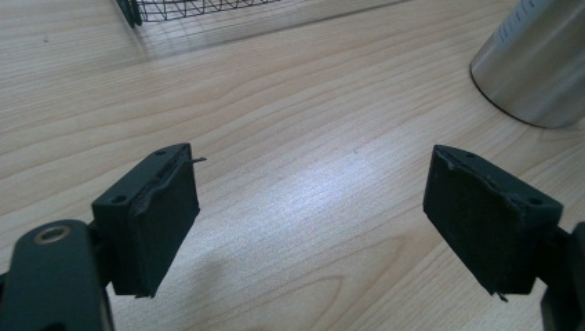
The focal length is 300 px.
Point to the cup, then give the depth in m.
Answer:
[534,62], 0.188 m

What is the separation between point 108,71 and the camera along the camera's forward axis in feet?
0.591

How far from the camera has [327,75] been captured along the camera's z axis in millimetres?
208

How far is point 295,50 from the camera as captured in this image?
21.8 cm

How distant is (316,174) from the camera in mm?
163

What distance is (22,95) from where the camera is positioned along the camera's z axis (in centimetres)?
16.2

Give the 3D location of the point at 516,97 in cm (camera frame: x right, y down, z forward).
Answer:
(15.5, -4.7, 20.5)

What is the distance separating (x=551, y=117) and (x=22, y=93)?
0.329 m

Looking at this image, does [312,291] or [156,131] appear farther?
[156,131]

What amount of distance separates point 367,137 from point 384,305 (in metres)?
0.095

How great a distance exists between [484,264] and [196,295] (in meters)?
0.104

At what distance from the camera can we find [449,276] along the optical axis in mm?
142

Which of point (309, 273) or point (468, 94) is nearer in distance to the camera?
point (309, 273)

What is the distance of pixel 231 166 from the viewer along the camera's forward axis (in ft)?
0.518

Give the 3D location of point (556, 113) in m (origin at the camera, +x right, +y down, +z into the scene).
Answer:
(0.179, -0.035, 0.202)

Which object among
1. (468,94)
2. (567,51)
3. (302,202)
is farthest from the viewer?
(468,94)

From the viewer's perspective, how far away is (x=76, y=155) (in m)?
0.148

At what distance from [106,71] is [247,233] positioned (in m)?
0.134
